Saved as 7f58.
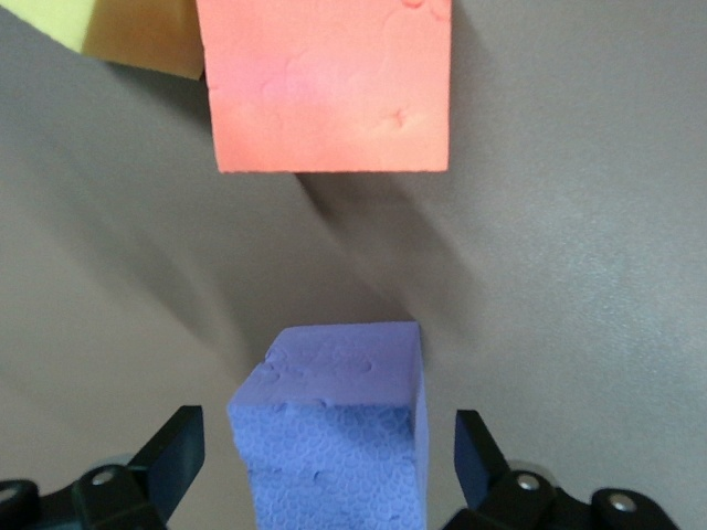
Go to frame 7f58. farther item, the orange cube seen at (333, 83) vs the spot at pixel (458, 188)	spot at pixel (458, 188)
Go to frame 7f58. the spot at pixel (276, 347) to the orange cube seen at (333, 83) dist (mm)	105
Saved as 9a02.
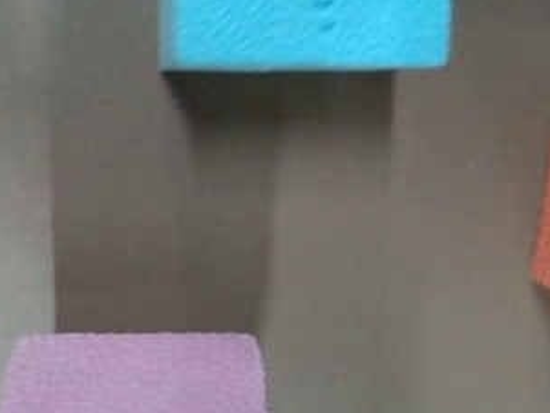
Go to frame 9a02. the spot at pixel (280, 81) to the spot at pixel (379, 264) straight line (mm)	65
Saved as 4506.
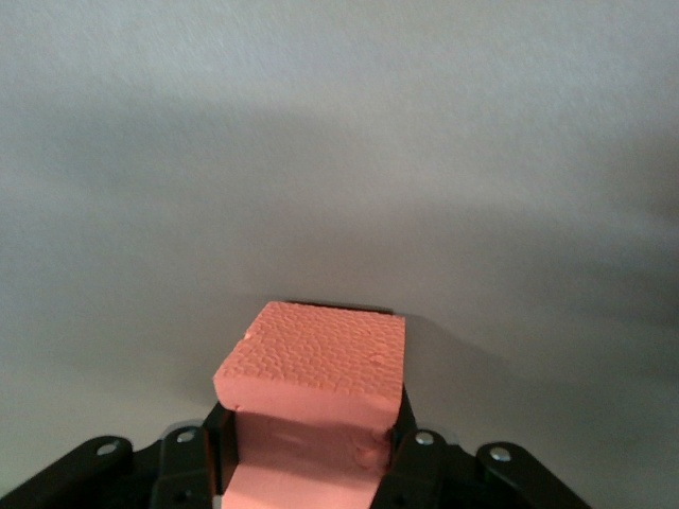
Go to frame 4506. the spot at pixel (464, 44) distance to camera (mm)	151
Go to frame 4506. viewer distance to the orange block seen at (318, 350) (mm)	145
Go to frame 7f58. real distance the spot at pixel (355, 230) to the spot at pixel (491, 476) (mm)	99
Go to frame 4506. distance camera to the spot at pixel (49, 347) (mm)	213
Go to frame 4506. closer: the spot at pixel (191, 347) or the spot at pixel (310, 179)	spot at pixel (310, 179)
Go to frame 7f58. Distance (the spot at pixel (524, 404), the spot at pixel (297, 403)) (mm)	106
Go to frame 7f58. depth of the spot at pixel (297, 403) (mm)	130
